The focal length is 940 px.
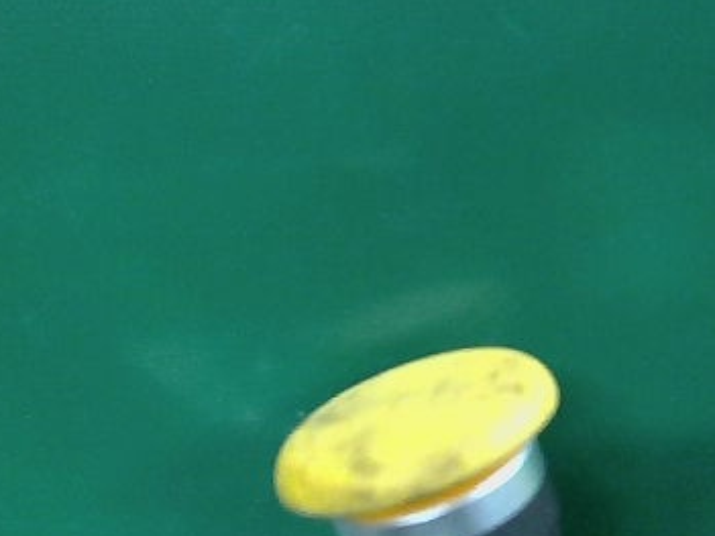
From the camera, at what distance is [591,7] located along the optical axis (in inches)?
5.18

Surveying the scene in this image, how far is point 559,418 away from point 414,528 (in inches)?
1.45

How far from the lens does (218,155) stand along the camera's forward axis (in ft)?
0.45

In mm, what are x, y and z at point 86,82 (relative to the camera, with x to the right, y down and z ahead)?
(-37, -26, 136)

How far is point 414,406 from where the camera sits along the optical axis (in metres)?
0.13

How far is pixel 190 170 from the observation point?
0.14 metres

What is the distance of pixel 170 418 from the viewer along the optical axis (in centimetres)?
14.6

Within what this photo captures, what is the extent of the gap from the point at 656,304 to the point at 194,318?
7.0 centimetres

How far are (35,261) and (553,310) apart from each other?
0.08 meters

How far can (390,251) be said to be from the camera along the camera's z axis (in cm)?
14.0

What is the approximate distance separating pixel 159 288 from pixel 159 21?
0.124 ft

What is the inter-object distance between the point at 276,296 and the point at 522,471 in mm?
45

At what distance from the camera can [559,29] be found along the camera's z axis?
13.2 cm

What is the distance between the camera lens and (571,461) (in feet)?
0.48

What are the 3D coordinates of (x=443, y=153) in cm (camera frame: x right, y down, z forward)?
(1.2, -1.7, 13.7)

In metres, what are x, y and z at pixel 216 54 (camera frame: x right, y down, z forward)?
(-0.019, -0.030, 0.135)

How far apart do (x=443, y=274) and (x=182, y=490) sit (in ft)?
0.17

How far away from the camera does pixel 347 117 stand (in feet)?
0.45
